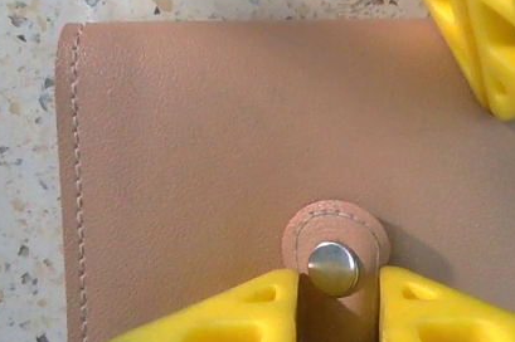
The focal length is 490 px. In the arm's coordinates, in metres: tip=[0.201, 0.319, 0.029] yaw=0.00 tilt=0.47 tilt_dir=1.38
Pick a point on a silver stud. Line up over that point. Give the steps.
Silver stud: pixel (333, 267)
Going straight down, the gripper lands at: (337, 294)
Gap right in the picture ~ -0.002 m
Gap up in the picture ~ 0.006 m
Picture right, in the arm's axes = (cos(yaw), sin(yaw)) = (cos(0.00), sin(0.00)) = (1.000, 0.000)
Picture up, in the arm's axes = (-sin(yaw), cos(yaw)) = (0.000, 1.000)
Move = gap right * picture right + gap up * picture up = -0.002 * (1.000, 0.000) + 0.006 * (0.000, 1.000) = (-0.002, 0.006) m
New position = tip + move = (0.201, 0.319) + (-0.002, 0.006) = (0.199, 0.325) m
Distance to move = sqrt((-0.002)**2 + 0.006**2) = 0.006 m
Lined up to begin with (within 0.02 m)? 0.006 < 0.02, so yes
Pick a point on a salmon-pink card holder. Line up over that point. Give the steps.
Salmon-pink card holder: pixel (228, 132)
Going straight down, the gripper lands at: (337, 294)
Gap right in the picture ~ -0.021 m
Gap up in the picture ~ 0.030 m
Picture right, in the arm's axes = (cos(yaw), sin(yaw)) = (cos(0.00), sin(0.00)) = (1.000, 0.000)
Picture up, in the arm's axes = (-sin(yaw), cos(yaw)) = (0.000, 1.000)
Move = gap right * picture right + gap up * picture up = -0.021 * (1.000, 0.000) + 0.030 * (0.000, 1.000) = (-0.021, 0.030) m
New position = tip + move = (0.201, 0.319) + (-0.021, 0.030) = (0.180, 0.349) m
Distance to move = sqrt((-0.021)**2 + 0.030**2) = 0.037 m
Lined up to begin with (within 0.02 m)? 0.037 >= 0.02, so no
